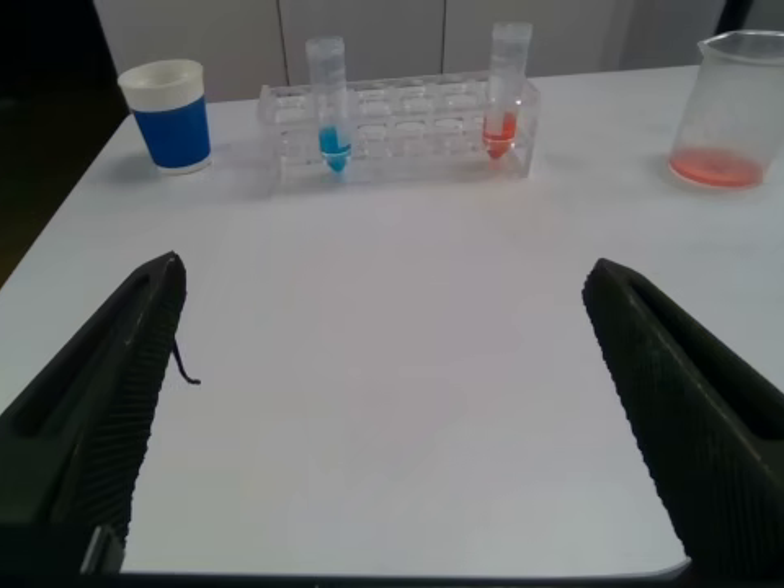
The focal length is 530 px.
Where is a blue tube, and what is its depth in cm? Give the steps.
Location: (330, 111)
Endpoints: (324, 37), (337, 174)
Span in pixels = sqrt((337 - 324)**2 + (174 - 37)**2) = 138 px
Actual span ~ 11.3 cm
Distance = focal length * actual span / span in pixels = 530 * 11.3 / 138 = 43.4 cm
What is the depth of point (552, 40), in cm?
111.4
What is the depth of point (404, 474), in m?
0.266
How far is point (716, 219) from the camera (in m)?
0.408
